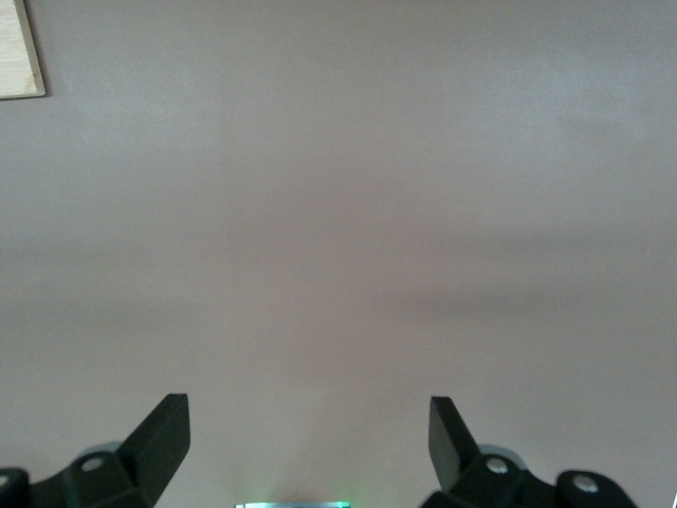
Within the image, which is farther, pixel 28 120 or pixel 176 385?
pixel 176 385

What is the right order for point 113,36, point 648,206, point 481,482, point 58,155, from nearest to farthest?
point 481,482
point 113,36
point 58,155
point 648,206

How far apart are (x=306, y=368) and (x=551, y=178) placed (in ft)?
1.48

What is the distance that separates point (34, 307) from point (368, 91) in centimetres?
56.7

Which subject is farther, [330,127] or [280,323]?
[280,323]

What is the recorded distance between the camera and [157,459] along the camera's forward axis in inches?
4.86

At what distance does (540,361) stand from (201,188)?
1.869ft

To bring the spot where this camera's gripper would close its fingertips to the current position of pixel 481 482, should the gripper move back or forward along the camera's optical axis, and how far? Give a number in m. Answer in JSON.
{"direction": "back", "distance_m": 0.066}

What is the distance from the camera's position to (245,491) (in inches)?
27.03

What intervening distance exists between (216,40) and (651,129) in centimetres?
58.8

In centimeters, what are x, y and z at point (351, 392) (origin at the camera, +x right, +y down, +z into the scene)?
(1.7, 21.5, 64.4)

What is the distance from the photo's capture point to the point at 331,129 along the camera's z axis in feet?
1.78

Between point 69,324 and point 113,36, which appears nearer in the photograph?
point 113,36

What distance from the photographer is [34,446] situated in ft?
2.14

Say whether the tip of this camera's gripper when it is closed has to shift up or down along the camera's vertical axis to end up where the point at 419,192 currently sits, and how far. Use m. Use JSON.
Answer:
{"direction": "up", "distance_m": 0.148}

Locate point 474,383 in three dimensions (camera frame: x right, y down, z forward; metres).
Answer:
(0.211, 0.202, 0.645)

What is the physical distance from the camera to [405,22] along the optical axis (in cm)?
51.1

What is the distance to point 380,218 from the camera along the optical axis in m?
0.57

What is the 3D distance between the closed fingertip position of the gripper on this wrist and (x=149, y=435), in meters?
0.06

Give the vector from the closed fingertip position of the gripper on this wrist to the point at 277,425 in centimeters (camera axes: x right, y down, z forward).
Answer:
(-9.1, 21.4, 49.2)

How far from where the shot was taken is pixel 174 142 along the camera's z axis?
54.0 cm

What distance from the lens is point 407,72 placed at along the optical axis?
20.70 inches

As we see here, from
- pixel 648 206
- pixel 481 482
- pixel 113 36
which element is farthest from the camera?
pixel 648 206

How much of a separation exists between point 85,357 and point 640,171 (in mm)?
852

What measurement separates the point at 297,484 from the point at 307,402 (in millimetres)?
160

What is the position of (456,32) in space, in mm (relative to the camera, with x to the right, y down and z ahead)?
(146, -283, 515)

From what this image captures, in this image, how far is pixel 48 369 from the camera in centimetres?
61.8
